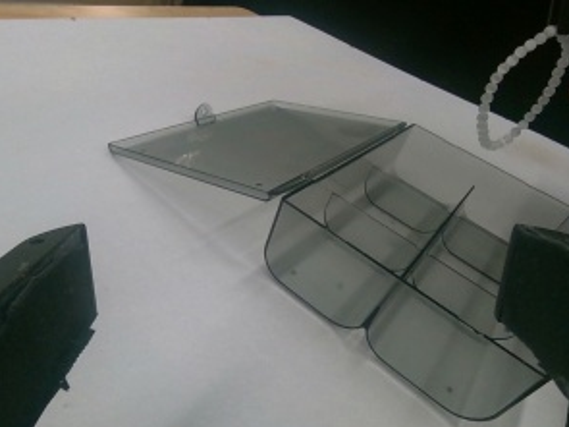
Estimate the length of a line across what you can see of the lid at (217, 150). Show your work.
Actual span ≈ 15.5 cm
Opposite edges: (112, 150), (365, 150)
Apparent span = 365 − 112 = 253 px
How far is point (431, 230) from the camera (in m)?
0.29
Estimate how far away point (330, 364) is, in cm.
18.2
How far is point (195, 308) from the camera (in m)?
0.19
